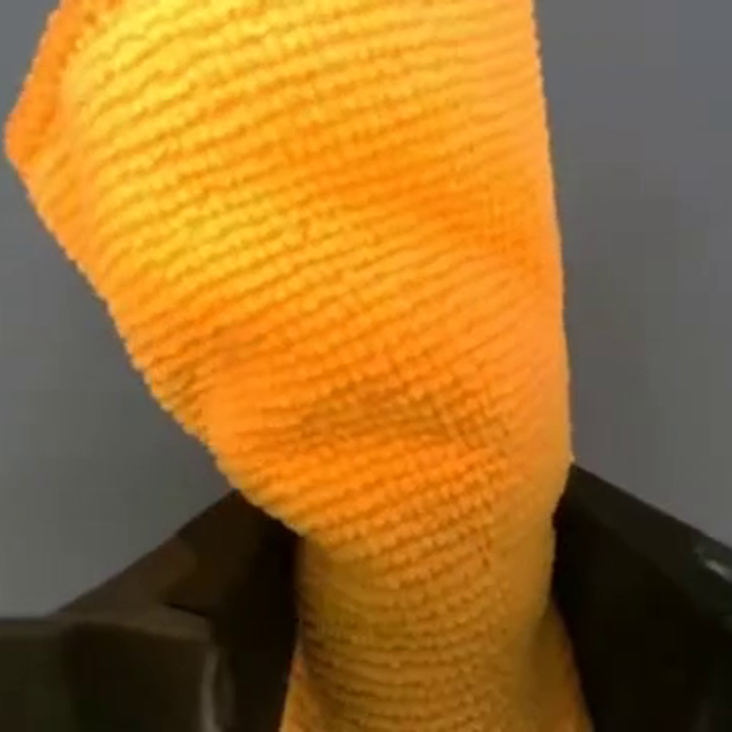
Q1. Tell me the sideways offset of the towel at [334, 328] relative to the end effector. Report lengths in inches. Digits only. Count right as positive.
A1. -0.5

